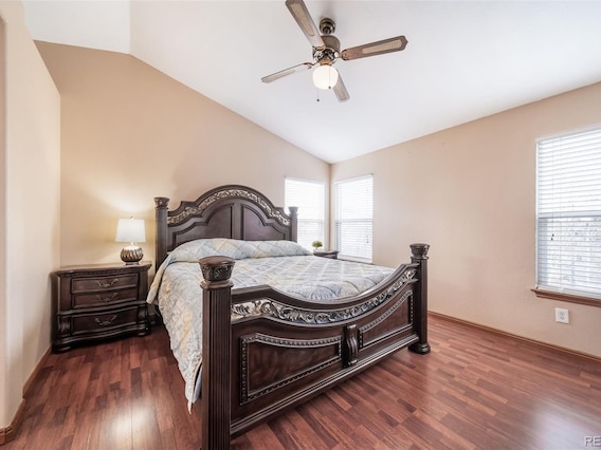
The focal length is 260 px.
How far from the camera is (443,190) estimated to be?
3164 mm

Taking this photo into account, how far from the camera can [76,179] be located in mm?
2914

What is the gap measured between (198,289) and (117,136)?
2.49m

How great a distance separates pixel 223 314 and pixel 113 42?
135 inches

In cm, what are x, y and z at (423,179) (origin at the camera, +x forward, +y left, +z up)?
(339, -168, 62)

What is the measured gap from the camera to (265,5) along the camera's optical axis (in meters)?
2.14

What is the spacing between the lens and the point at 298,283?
1.90m

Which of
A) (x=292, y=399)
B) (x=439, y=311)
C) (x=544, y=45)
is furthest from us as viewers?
(x=439, y=311)

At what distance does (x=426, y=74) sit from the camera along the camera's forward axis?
2.38m

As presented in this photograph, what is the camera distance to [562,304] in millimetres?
2261

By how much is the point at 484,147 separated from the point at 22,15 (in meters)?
4.10

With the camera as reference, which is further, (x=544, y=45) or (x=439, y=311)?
(x=439, y=311)

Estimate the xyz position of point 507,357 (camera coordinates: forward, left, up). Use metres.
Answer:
(2.20, -1.85, -1.19)

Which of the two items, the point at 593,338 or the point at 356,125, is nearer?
the point at 593,338

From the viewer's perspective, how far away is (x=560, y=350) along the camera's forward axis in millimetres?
2251

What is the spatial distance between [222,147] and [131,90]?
1.18m

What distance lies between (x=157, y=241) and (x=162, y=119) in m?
1.55

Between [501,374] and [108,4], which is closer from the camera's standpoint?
[501,374]

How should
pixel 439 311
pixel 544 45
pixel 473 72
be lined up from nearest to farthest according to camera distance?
pixel 544 45, pixel 473 72, pixel 439 311

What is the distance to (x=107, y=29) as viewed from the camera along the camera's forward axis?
278 cm

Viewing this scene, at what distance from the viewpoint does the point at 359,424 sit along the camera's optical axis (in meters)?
1.51

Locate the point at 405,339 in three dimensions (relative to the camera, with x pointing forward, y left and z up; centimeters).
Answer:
(226, -95, -103)

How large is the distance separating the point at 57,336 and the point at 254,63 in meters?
3.29
